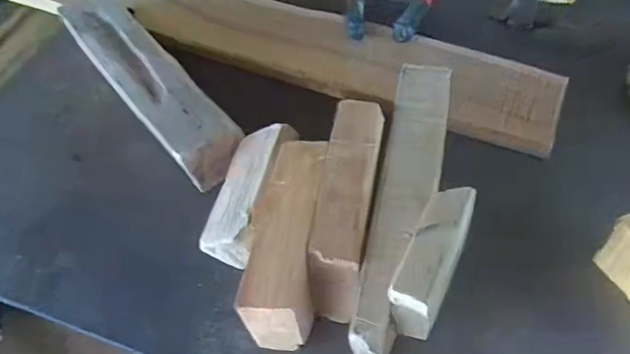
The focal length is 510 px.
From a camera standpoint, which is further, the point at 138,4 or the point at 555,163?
the point at 138,4

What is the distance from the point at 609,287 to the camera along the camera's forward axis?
269mm

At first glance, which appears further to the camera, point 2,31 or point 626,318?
point 2,31

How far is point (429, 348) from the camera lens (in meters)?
0.265

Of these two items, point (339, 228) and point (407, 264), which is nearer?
point (407, 264)

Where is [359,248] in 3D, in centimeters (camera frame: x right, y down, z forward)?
(2.1, 3.3, 23.6)

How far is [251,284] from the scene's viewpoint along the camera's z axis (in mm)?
231

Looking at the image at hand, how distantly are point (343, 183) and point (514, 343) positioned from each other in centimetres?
12.4

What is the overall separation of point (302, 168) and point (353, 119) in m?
0.041

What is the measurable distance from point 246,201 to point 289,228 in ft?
0.131

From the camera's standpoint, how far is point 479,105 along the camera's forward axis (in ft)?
1.083

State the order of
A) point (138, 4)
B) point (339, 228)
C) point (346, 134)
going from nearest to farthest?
point (339, 228) → point (346, 134) → point (138, 4)

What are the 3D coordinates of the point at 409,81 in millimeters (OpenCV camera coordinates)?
(55, -56, 291)

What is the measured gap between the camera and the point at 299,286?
23.3 cm

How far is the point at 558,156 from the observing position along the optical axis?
307 mm

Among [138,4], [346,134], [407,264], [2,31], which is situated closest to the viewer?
[407,264]

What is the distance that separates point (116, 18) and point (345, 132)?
216 millimetres

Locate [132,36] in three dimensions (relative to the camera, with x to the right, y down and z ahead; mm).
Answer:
(-130, -100, 370)

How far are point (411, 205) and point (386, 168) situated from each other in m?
0.024

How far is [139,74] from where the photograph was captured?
350mm

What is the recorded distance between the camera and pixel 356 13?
1.226 ft

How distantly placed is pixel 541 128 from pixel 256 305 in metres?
0.210

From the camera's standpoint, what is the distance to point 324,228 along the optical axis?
0.242m
